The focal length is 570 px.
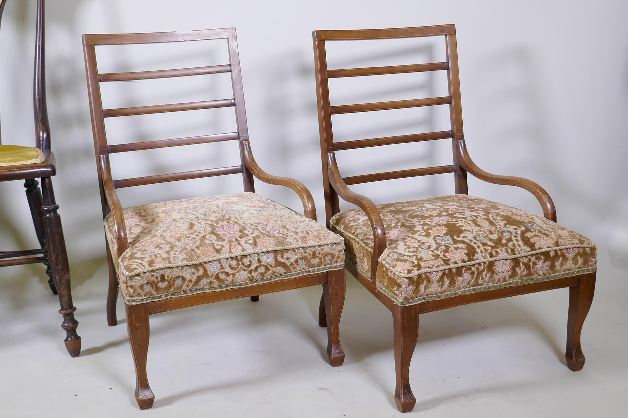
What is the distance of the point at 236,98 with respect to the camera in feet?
6.72

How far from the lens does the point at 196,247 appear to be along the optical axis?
1.50 m

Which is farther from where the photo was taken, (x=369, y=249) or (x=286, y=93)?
(x=286, y=93)

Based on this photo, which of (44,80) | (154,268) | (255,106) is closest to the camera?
(154,268)

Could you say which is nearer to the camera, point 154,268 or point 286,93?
point 154,268

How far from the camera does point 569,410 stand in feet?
4.98

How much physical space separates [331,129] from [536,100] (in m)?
1.33

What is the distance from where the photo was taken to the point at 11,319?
2170 millimetres

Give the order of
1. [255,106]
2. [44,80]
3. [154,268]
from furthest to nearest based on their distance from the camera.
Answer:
[255,106] > [44,80] > [154,268]

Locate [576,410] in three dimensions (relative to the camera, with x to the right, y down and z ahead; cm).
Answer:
(70, 54, 151)

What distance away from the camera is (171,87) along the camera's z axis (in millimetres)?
2355

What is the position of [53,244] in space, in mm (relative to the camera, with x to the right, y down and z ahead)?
(-806, 111, 1766)

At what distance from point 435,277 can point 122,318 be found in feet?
4.18

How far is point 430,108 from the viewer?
259 cm

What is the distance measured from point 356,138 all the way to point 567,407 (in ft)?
4.69

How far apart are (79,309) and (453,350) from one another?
1.43m

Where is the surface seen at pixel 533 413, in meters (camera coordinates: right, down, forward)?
(0.58, 0.54, 1.51)

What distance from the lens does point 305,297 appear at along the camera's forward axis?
7.71ft

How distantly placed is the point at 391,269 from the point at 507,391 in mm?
523

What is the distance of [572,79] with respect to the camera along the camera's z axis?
2.76 metres

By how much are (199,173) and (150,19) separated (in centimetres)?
71

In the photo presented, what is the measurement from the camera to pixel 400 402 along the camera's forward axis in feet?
5.00
